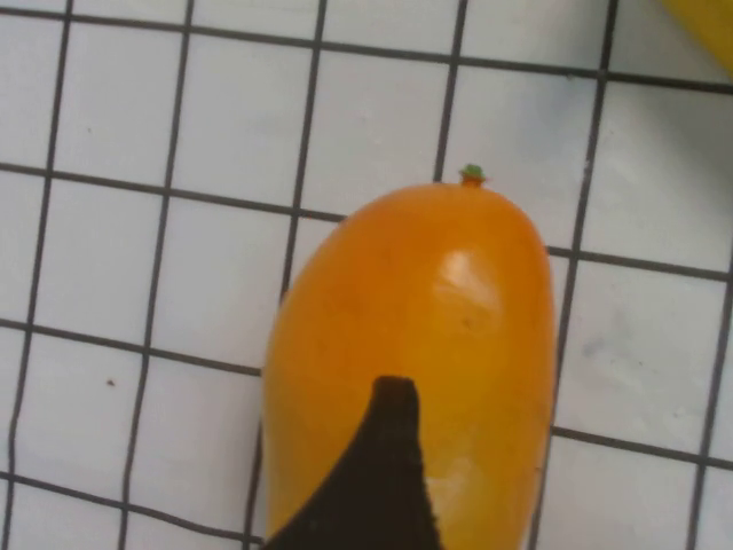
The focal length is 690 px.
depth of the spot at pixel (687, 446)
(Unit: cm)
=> Approximately 18.5 centimetres
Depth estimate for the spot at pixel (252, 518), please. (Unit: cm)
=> Approximately 21.0 centimetres
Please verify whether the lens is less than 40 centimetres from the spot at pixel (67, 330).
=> Yes
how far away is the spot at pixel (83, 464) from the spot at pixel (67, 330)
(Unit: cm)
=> Approximately 4.3 centimetres
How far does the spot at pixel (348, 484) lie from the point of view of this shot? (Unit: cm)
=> Approximately 8.3 centimetres
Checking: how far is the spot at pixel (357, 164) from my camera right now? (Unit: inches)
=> Approximately 7.9 inches
